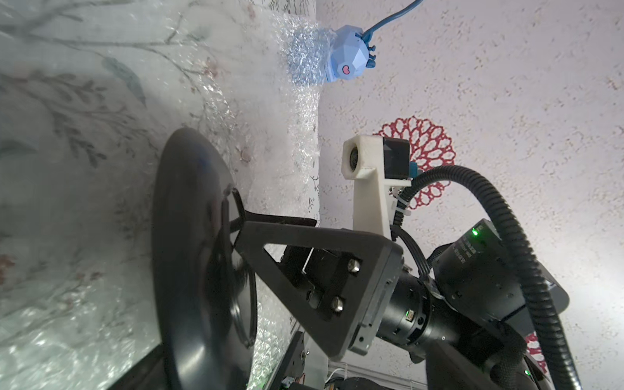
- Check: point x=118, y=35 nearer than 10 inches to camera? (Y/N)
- Y
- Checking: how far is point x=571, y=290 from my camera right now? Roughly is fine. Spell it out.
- nineteen inches
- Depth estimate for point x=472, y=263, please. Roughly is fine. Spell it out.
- seven inches
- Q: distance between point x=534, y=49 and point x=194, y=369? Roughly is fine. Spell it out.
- twenty-three inches
